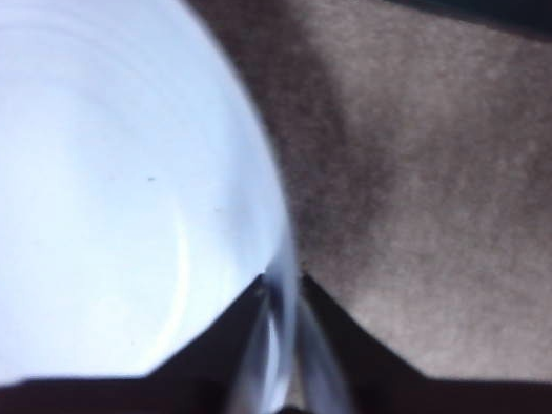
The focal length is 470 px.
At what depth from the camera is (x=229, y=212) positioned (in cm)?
14.4

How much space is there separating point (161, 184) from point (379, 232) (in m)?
0.068

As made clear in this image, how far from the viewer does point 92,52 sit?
14.3 centimetres

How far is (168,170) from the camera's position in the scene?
147mm

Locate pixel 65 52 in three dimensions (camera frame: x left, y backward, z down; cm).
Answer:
(6.4, -14.5, -4.7)

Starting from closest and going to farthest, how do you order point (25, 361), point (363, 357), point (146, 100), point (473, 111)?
point (363, 357) → point (473, 111) → point (146, 100) → point (25, 361)

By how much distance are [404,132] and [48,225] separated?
4.74 inches

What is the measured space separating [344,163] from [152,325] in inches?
3.36

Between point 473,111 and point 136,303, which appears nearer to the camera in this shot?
point 473,111

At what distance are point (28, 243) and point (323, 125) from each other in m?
0.111

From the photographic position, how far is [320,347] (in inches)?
3.73

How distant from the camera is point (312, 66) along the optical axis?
0.424 ft

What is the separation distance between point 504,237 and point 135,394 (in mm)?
103

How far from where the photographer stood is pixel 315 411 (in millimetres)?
103

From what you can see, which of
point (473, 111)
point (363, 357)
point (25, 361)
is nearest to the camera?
point (363, 357)

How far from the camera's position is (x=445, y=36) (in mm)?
118

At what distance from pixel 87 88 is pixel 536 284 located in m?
0.140

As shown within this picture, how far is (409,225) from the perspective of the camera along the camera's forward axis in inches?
5.17

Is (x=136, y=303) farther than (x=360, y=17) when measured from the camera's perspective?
Yes

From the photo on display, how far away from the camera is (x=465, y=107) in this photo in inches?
4.73

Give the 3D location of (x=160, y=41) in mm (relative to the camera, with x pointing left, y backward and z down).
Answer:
(33, -136, -48)

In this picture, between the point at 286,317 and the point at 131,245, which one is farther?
the point at 131,245

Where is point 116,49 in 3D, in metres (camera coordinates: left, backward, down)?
(0.047, -0.140, -0.047)
